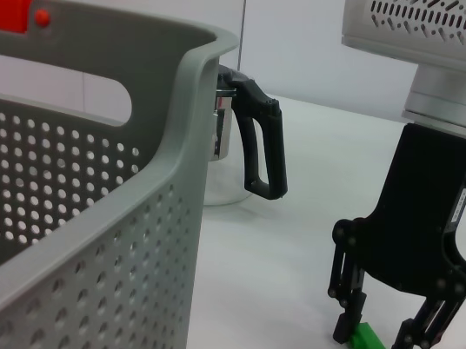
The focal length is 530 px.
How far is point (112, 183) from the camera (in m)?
0.311
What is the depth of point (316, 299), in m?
0.389
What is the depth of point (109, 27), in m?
0.277
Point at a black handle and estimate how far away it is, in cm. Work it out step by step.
Position in the image: (251, 105)
Edges: (249, 79), (272, 199)
Span in pixels = √((272 − 249)² + (199 − 79)²) = 122 px
True span ≈ 10.8 cm
Distance = focal length × true span / span in pixels = 530 × 10.8 / 122 = 46.9 cm
